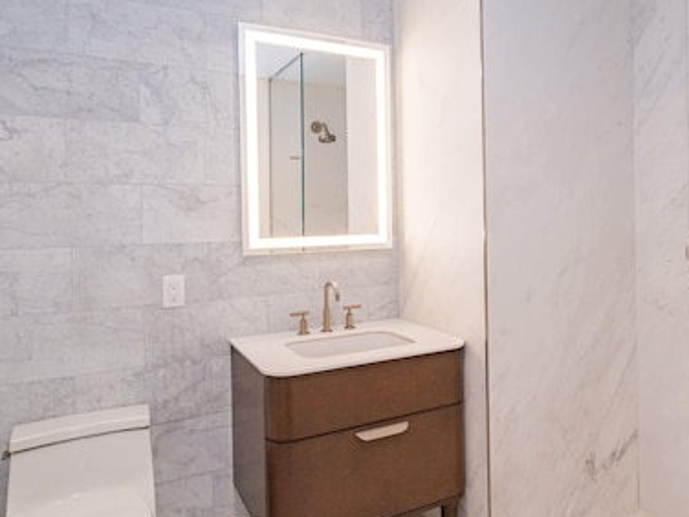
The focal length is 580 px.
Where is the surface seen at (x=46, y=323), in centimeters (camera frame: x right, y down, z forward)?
(-98, 22, 199)

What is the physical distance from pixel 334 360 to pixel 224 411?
62 cm

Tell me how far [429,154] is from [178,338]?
1176 mm

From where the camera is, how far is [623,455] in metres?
2.29

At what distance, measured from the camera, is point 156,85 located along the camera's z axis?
213 centimetres

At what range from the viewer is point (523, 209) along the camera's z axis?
2029 mm

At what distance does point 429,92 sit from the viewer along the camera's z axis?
2262 millimetres

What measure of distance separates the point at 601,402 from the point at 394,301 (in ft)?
3.12

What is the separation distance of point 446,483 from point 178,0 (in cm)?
197

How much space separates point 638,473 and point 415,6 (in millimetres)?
2158

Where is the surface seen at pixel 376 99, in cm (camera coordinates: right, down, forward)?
(14, -67, 249)

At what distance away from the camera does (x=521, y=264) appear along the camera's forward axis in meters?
2.03

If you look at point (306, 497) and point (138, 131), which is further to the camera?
point (138, 131)

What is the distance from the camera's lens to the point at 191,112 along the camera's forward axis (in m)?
2.18

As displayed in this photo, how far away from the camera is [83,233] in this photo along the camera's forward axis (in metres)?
2.04

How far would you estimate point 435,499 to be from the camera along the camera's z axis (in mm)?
1990

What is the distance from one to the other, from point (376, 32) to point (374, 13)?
75 mm

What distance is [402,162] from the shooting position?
2468 millimetres

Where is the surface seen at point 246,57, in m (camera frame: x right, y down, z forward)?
(-0.36, -0.75, 2.25)

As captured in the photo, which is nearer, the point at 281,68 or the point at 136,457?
the point at 136,457
